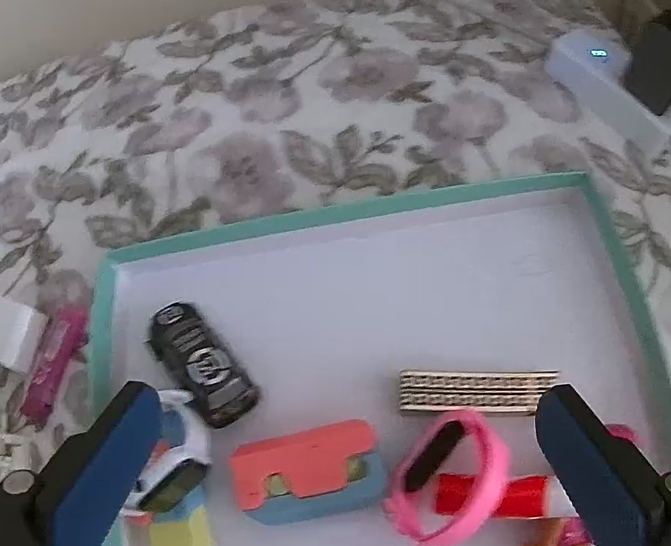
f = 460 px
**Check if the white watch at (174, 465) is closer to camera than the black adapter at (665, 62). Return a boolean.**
True

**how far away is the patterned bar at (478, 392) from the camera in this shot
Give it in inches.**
Close to 8.3 in.

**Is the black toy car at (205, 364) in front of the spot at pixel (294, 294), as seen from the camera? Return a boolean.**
True

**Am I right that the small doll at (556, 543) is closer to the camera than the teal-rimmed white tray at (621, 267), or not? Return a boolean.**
True

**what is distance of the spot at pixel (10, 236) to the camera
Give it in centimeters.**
Looks like 30.1 cm.

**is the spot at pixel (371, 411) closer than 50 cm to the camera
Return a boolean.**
True

